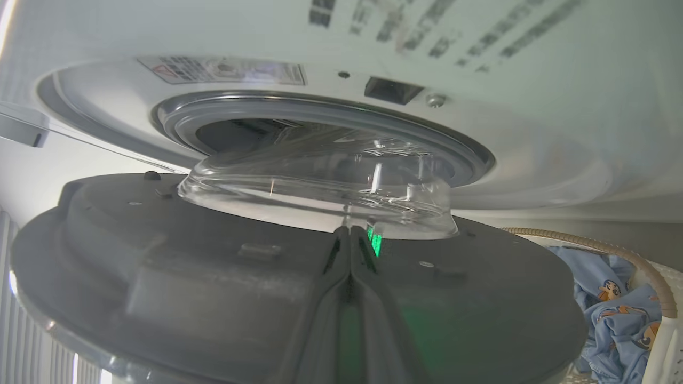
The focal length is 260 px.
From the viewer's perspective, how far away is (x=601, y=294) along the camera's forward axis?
0.362m

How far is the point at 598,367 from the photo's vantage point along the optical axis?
11.63 inches

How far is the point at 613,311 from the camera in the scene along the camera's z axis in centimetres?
30.8

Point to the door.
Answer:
(160, 277)

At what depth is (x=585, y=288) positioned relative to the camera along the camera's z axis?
15.11 inches
